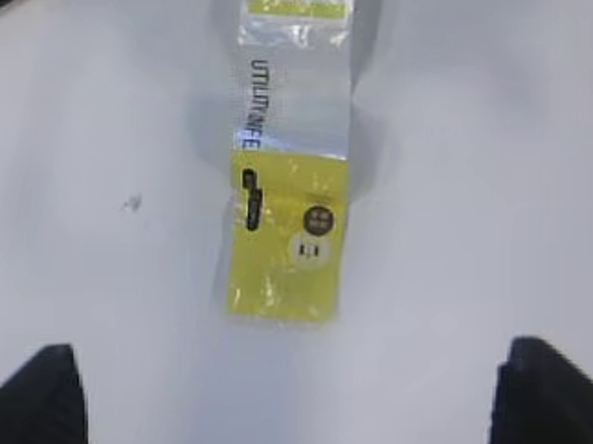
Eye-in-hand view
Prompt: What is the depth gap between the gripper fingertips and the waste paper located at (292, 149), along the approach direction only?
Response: ~0.179 m

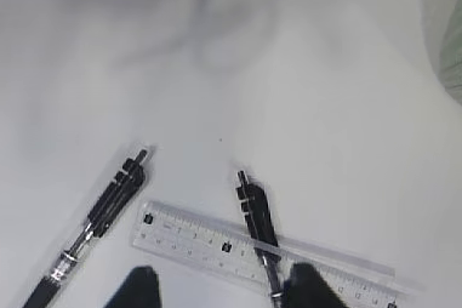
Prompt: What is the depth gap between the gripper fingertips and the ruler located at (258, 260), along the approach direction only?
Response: ~0.199 m

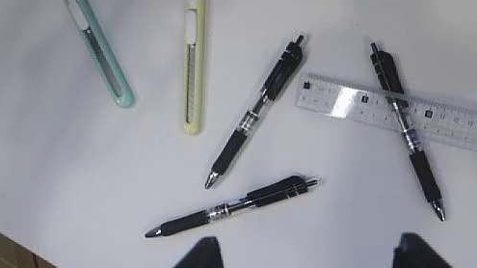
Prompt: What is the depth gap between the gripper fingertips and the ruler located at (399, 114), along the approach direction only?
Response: ~0.241 m

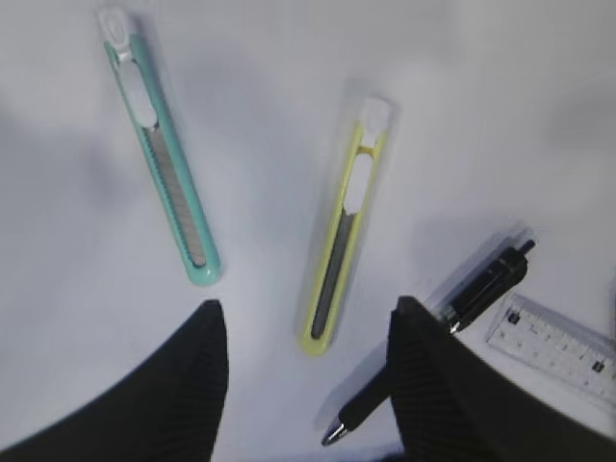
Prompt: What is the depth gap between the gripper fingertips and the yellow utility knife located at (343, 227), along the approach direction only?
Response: ~0.103 m

